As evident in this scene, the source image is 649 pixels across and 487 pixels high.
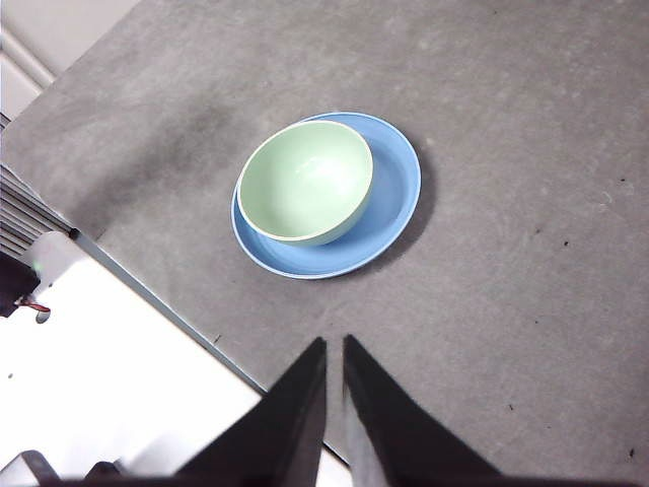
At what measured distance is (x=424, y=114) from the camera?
50.0cm

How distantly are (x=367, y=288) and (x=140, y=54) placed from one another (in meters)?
0.531

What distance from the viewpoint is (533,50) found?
49.9 cm

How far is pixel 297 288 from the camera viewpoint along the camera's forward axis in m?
0.446

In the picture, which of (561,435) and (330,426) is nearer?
(561,435)

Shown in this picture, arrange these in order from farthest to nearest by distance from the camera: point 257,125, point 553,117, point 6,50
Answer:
point 6,50 > point 257,125 > point 553,117

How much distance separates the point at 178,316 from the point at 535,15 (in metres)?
0.512

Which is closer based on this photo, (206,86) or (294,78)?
(294,78)

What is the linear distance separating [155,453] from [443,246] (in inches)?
12.51

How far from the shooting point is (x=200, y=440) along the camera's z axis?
401 millimetres

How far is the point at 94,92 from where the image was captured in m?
0.677

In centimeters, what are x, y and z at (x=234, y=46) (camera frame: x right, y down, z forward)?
(-13.7, -27.5, 64.3)

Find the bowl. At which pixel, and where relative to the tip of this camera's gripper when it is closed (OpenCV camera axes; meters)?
(305, 182), offset (-0.030, -0.094, 0.369)

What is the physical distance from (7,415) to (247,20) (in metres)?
0.573

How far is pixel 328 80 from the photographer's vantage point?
0.564 metres

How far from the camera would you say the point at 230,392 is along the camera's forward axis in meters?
0.414

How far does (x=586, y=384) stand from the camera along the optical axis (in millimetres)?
344

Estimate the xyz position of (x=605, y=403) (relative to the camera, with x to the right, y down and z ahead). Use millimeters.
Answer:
(200, 118, 335)
